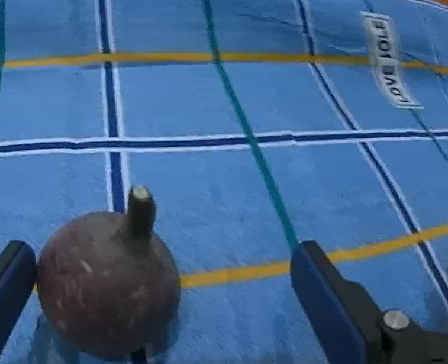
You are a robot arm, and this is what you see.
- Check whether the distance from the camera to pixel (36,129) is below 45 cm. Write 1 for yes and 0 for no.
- 1
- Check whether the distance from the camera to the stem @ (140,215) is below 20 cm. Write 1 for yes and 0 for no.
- 1
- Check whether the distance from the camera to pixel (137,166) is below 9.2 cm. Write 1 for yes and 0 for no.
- 0
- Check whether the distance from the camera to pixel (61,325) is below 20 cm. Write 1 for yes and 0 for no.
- 1
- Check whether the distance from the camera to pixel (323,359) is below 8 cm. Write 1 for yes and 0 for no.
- 0
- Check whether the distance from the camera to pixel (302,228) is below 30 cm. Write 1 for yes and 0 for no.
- 1
